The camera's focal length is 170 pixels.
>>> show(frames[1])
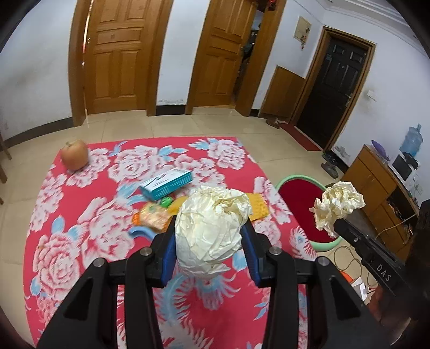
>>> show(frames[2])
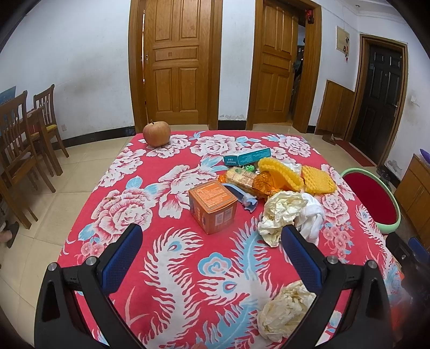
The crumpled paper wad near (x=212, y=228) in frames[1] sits 3.6 inches from the camera.
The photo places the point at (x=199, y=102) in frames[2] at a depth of 74.3 inches.
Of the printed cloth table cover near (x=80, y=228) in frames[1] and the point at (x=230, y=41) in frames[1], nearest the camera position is the printed cloth table cover near (x=80, y=228) in frames[1].
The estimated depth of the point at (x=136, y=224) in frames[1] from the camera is 8.9 inches.
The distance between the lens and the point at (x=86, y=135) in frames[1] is 48.2 inches.
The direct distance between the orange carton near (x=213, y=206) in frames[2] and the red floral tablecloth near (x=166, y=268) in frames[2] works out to 3.6 inches.
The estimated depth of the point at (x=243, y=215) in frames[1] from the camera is 4.0 inches.
